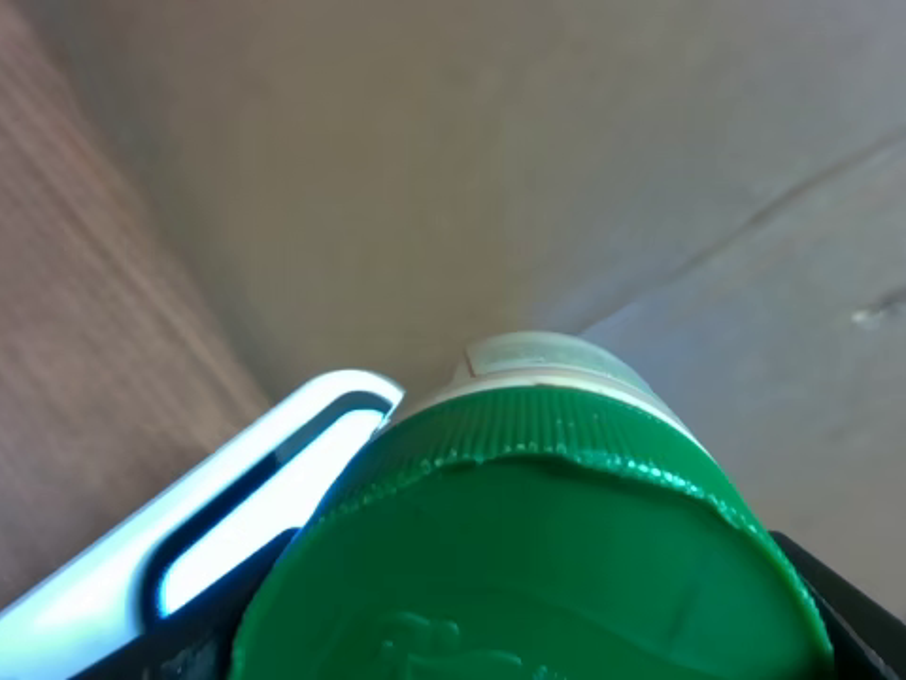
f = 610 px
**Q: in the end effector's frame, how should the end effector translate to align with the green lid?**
left by 0.1 cm / up by 2.5 cm

